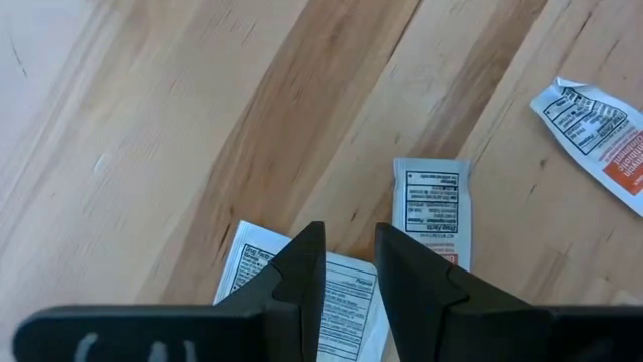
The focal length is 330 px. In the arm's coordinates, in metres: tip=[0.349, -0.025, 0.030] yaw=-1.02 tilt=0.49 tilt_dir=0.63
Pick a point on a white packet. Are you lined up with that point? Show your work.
White packet: pixel (347, 303)
Spot straight below the gripper: (351, 238)
Gap right in the image ≈ -0.002 m
Gap up in the image ≈ -0.026 m
Image right, in the arm's axes = (cos(yaw), sin(yaw)) = (cos(-1.02), sin(-1.02)) = (0.523, -0.852)
Image up, in the arm's axes = (-sin(yaw), cos(yaw)) = (0.852, 0.523)
Move = gap right × image right + gap up × image up = -0.002 × (0.523, -0.852) + (-0.026) × (0.852, 0.523) = (-0.023, -0.012) m
New position = tip + move = (0.349, -0.025) + (-0.023, -0.012) = (0.326, -0.037) m
Length of the move = √((-0.023)² + (-0.012)²) = 0.026 m
Lined up (within 0.02 m)? 0.026 ≥ 0.02, so no
